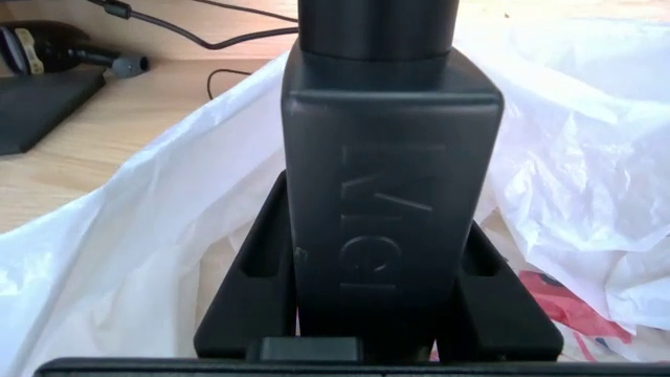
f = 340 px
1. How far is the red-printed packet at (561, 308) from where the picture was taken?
It's about 5.4in away.
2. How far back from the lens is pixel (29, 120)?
I'd estimate 12.3in.
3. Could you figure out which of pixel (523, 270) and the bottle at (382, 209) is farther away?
Pixel (523, 270) is further away.
